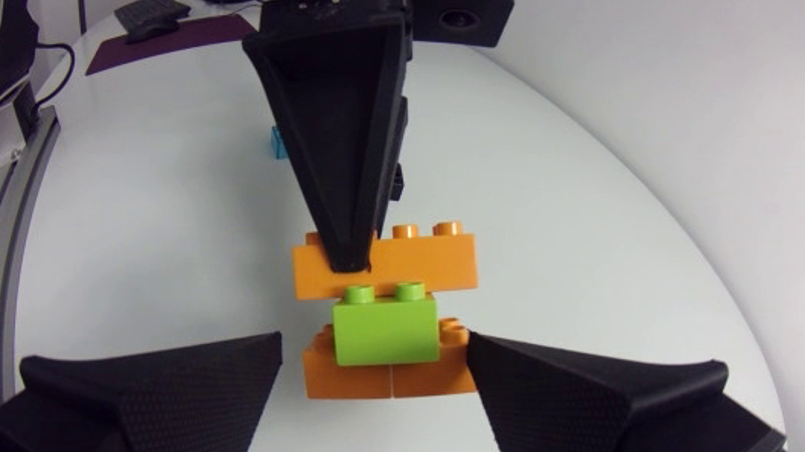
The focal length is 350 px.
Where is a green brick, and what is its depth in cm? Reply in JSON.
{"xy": [385, 331], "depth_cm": 10.4}
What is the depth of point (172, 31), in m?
0.530
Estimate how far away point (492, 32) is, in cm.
12.8
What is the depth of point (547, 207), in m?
0.355
